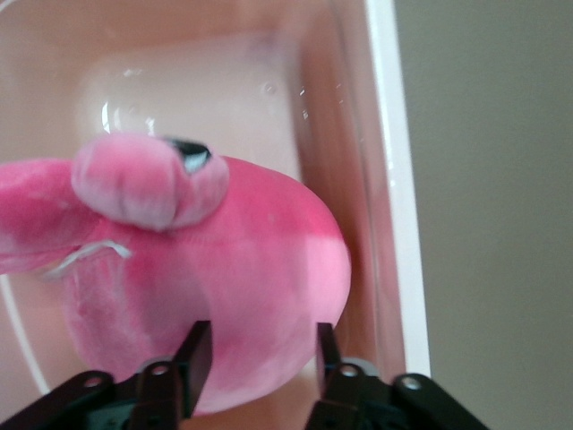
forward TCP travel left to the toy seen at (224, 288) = 0.01 m
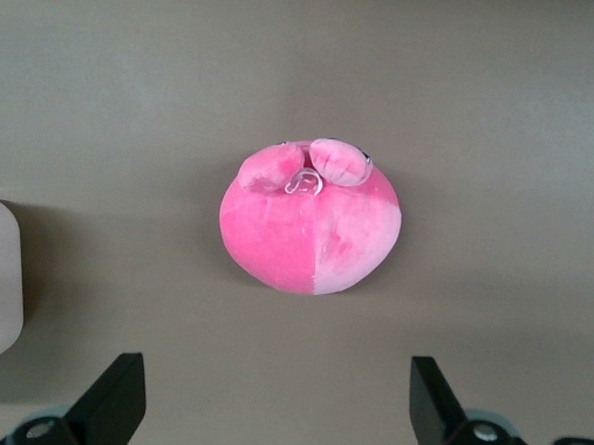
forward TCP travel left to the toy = 0.25 m
